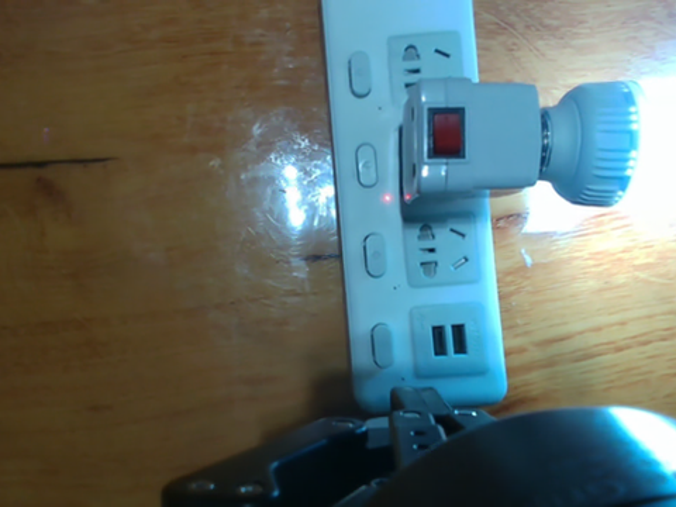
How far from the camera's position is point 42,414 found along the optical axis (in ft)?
1.05

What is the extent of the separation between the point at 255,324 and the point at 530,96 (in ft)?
0.56

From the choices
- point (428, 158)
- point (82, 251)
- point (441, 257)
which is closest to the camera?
point (428, 158)

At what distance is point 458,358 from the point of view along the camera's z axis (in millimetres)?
296

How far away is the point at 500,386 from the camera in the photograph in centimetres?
29.6

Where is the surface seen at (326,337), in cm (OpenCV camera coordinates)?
(-0.6, 4.3, 32.5)

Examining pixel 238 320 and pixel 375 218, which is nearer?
pixel 375 218

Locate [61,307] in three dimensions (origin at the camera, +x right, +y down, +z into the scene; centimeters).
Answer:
(-14.3, 2.8, 32.2)

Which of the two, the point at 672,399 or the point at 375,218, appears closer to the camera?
the point at 375,218

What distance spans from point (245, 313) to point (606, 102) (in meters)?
0.19

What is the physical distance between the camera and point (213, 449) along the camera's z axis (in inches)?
12.66

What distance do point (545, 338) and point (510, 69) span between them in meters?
0.14

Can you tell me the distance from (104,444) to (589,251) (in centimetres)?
26.5

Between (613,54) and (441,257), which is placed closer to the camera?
(441,257)

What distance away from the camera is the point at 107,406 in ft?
1.05

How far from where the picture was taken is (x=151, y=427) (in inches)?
12.65

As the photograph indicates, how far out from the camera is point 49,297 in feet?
1.06

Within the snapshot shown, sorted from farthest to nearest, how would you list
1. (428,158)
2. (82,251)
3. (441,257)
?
(82,251) > (441,257) > (428,158)

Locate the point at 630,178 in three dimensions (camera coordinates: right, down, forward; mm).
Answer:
(107, -28, 241)

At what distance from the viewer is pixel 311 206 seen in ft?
1.07

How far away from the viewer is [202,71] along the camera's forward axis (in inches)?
12.92

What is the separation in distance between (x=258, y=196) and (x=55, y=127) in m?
0.11

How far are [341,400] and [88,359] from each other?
0.13m
